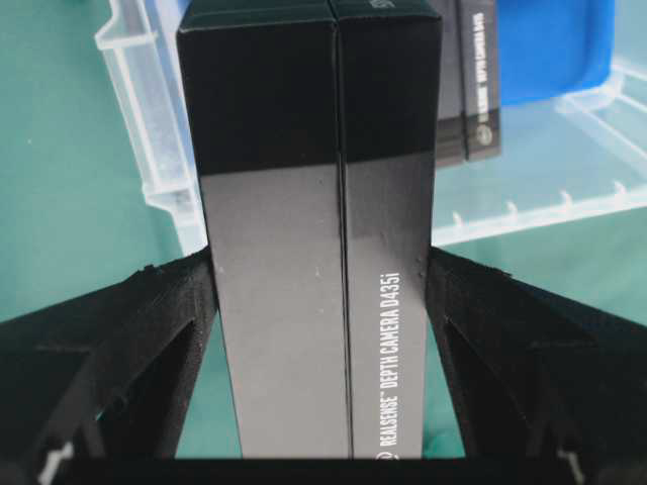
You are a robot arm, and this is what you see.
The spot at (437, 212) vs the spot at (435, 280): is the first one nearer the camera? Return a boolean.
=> false
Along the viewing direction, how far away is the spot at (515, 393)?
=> 10.5 centimeters
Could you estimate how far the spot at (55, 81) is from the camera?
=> 43.3 centimeters
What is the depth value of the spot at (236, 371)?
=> 16.5 centimeters
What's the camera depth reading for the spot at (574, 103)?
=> 47.1 centimeters
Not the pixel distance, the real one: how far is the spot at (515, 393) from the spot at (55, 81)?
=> 41.0 centimeters
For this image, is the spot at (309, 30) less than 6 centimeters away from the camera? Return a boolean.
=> false
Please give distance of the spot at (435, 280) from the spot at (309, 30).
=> 6.4 centimeters
